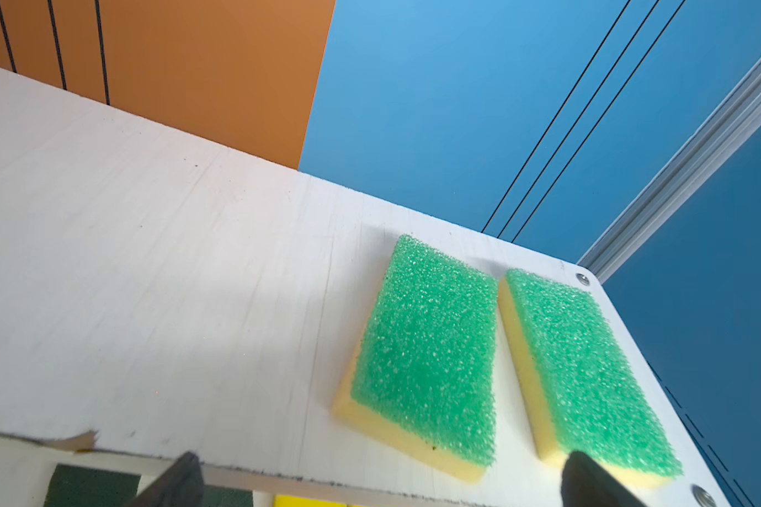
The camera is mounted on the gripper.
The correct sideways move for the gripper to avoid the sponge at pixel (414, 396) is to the left.
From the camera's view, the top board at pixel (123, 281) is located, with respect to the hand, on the left.
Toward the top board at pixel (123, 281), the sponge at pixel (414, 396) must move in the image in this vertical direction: up.
